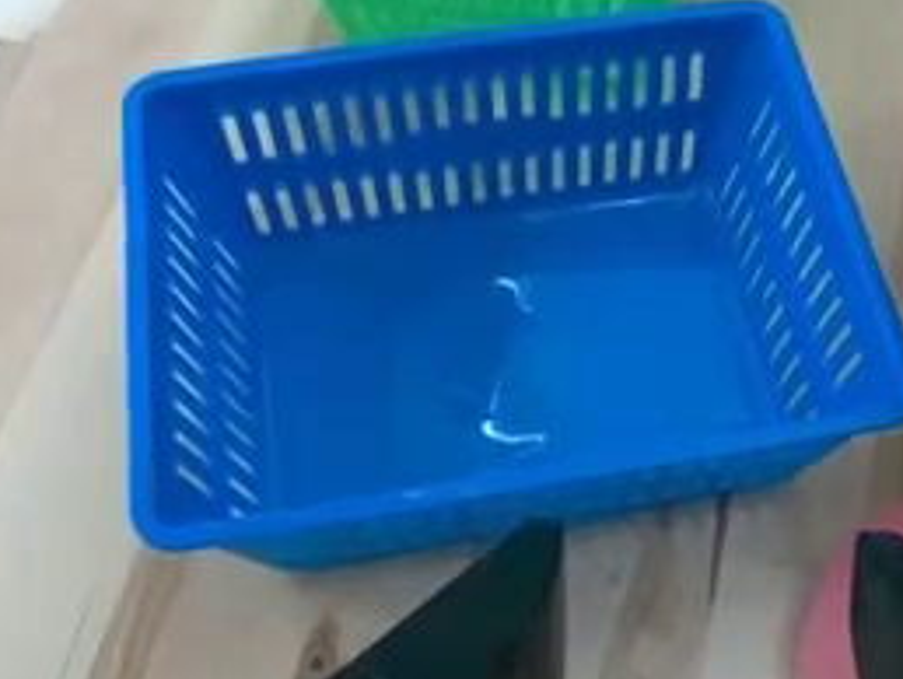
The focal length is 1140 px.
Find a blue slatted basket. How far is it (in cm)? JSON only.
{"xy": [498, 281], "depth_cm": 29.8}
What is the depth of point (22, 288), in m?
0.295
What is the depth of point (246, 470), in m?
0.257
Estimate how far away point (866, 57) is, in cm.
34.4
